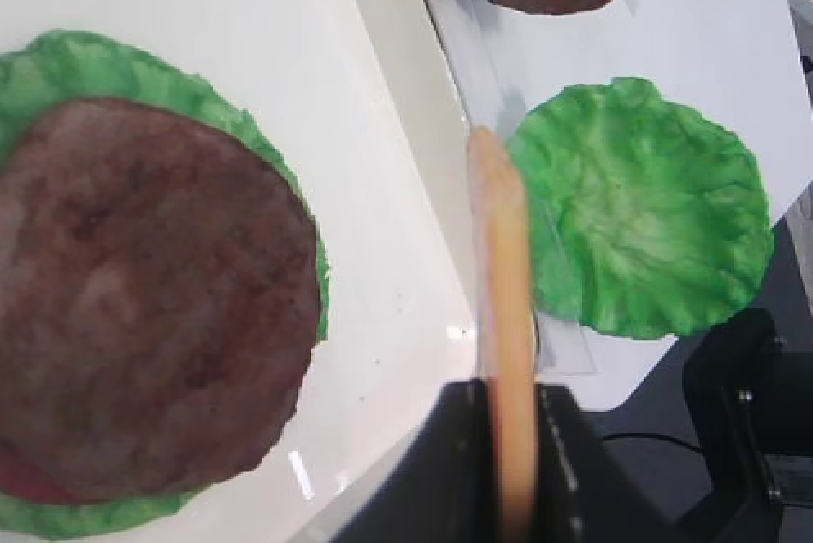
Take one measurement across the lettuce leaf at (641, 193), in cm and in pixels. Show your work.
Real size ≈ 11.3 cm
Edges: (622, 79), (666, 333)
Size in the image = √((666 - 622)² + (333 - 79)²) = 258 px
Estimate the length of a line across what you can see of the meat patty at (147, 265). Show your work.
Real size ≈ 8.6 cm
Edges: (147, 107), (147, 492)
Size in the image = 492 - 107 = 385 px
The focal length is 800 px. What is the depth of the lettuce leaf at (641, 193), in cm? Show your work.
Distance = focal length · real size / size in the image = 800 · 11.3 / 258 = 35.0 cm
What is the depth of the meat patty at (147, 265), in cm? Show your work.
Distance = focal length · real size / size in the image = 800 · 8.6 / 385 = 17.9 cm
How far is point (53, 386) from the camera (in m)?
0.162
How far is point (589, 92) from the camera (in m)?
0.323
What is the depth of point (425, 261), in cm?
30.9
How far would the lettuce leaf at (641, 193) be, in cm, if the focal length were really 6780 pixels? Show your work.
Distance = focal length · real size / size in the image = 6780 · 11.3 / 258 = 297.0 cm
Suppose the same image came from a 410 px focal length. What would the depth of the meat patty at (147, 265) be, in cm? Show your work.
Distance = focal length · real size / size in the image = 410 · 8.6 / 385 = 9.2 cm
